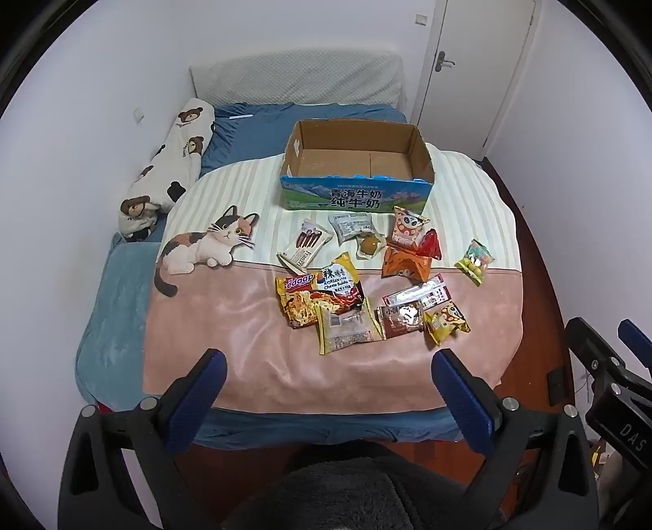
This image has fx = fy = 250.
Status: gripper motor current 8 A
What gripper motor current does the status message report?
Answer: 8 A
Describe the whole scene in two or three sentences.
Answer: A bed in a small white-walled room is covered with a bedspread that has green and white stripes, a pink area and a cat picture. Colourful packaged snacks are scattered on it in front of an open cardboard container. Black gripper parts with blue pads show at the bottom of the view, and a closed white door is in the background.
The orange pouch seen at column 406, row 265 is how far from the camera? In centimetres, please. Answer in JSON.
Answer: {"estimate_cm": 52.7}
Measure how far the open cardboard box seen at column 355, row 163 and the spot seen at column 302, row 247 are from each other. In centimetres, please. Answer in JSON.
Answer: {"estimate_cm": 33.2}
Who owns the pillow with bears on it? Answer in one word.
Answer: Unknown
What's the distance from my viewpoint to the spot seen at column 302, row 247? In centimetres, please. Answer in JSON.
Answer: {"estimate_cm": 55.1}
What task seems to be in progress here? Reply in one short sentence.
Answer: The robot seems to be packing snacks into a box or unpacking them from it.
